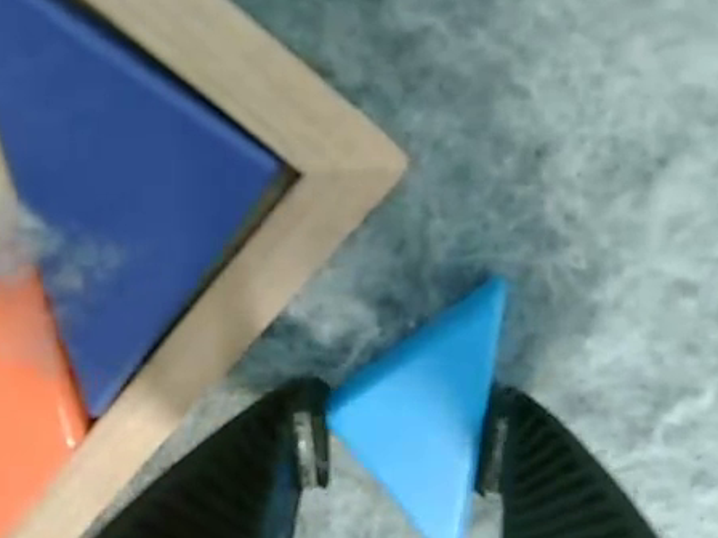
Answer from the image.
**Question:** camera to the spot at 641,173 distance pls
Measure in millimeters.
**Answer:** 103 millimeters.

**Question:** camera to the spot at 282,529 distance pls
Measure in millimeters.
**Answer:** 100 millimeters.

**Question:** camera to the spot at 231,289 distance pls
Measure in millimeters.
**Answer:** 107 millimeters.

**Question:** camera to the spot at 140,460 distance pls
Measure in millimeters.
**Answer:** 119 millimeters.

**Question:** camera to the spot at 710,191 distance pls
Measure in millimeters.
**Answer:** 103 millimeters.

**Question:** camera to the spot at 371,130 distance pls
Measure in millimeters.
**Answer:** 95 millimeters.

